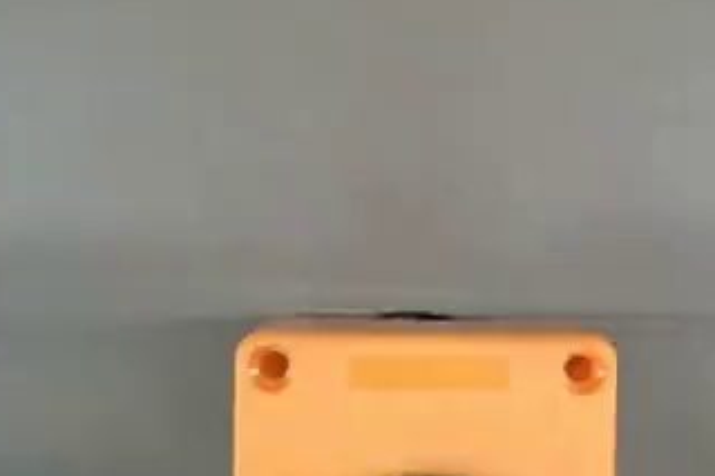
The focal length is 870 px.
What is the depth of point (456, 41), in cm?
23.1
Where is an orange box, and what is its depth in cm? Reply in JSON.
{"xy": [421, 439], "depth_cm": 17.2}
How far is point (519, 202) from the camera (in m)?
0.233
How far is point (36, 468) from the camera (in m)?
0.227
